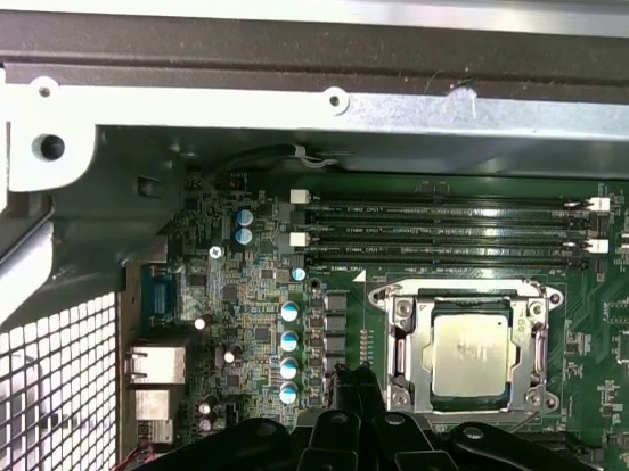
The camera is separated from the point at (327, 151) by 19 centimeters.
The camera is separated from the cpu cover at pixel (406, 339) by 23 centimeters.
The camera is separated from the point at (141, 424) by 21 centimeters.
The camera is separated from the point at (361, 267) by 23 centimeters.
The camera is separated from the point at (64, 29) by 8 centimeters.
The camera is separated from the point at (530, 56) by 8 centimeters.
